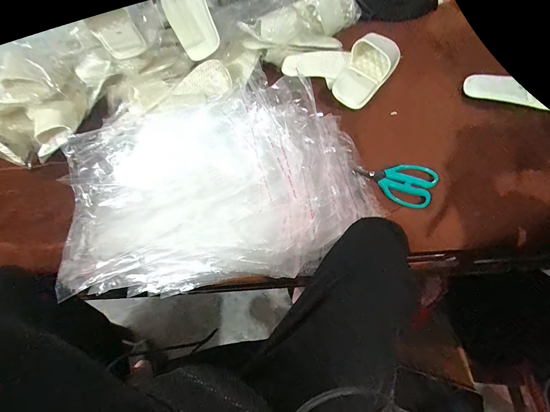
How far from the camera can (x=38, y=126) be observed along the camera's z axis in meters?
0.782

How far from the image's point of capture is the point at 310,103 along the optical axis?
52.2cm

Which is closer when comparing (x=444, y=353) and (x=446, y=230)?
(x=446, y=230)

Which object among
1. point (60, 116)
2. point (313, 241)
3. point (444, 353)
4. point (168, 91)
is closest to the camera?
point (313, 241)

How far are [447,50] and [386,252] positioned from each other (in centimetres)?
62.4

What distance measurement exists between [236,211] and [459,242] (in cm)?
34.3

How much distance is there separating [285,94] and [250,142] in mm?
115

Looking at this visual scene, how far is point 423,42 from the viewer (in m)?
0.749

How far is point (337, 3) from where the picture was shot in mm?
745

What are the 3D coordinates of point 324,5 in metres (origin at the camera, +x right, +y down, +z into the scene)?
(0.129, -0.523, 0.736)

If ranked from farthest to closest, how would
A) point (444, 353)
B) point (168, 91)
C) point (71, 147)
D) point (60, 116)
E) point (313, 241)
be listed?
1. point (60, 116)
2. point (168, 91)
3. point (444, 353)
4. point (71, 147)
5. point (313, 241)

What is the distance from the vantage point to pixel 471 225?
428 mm

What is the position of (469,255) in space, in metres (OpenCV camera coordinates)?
(0.311, 0.079, 0.450)

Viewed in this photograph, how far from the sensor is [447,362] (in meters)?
0.583

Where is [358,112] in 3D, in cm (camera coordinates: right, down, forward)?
(18.2, -20.3, 61.1)

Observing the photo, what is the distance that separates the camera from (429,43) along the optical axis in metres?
0.743

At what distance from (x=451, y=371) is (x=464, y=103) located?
55.7 cm

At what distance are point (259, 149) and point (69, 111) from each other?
581mm

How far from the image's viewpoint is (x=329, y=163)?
0.489 metres

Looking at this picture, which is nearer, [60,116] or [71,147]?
[71,147]

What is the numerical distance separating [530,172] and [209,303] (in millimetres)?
1131

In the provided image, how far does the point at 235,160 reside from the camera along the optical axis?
1.747ft

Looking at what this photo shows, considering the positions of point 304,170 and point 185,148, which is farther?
point 185,148
